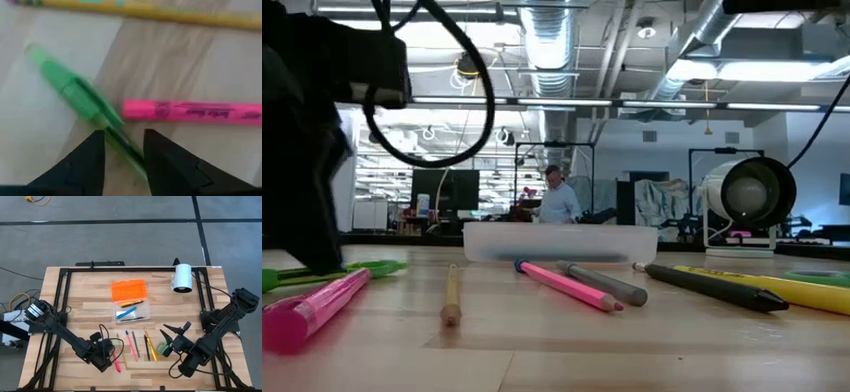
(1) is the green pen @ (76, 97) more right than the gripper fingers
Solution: no
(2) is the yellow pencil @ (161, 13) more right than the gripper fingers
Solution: yes
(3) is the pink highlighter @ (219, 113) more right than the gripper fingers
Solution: yes
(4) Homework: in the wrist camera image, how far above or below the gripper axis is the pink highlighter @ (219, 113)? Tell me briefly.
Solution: I'd say 0.5 inches up.
